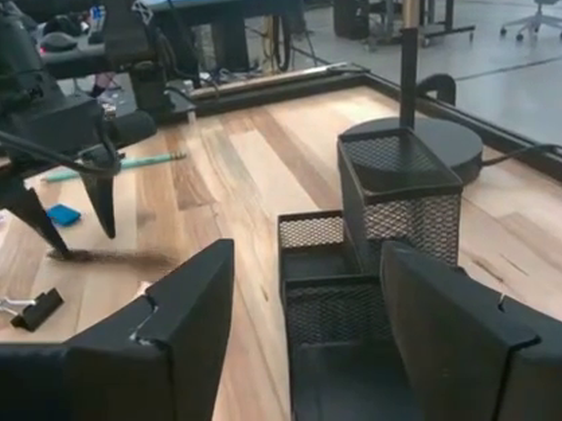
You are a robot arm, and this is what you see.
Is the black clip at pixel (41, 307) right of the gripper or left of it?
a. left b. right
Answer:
a
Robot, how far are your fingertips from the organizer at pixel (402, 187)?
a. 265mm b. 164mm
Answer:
b
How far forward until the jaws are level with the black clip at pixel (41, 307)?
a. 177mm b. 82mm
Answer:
a
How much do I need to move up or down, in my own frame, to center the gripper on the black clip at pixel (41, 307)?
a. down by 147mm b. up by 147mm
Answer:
a
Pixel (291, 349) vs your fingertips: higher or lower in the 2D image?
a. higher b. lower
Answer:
b
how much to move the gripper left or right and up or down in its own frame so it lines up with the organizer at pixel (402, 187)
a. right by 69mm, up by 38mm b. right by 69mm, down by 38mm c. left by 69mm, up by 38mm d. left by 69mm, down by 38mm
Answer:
b
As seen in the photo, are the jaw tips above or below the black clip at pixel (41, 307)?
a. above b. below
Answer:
a
